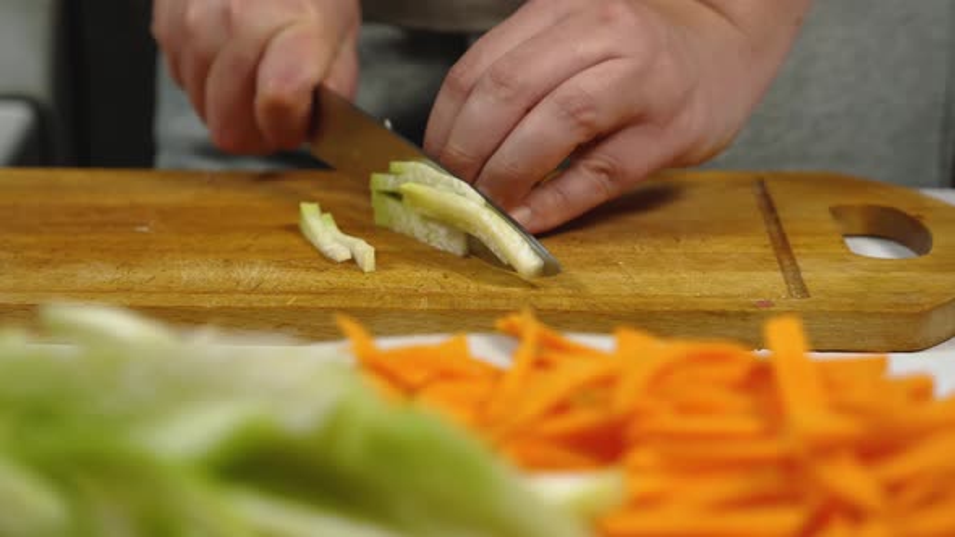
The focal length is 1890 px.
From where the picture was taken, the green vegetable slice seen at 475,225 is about 35.9 inches away.
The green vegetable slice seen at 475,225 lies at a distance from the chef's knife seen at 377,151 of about 4.1 inches.
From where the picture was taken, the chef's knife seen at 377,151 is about 39.0 inches away.
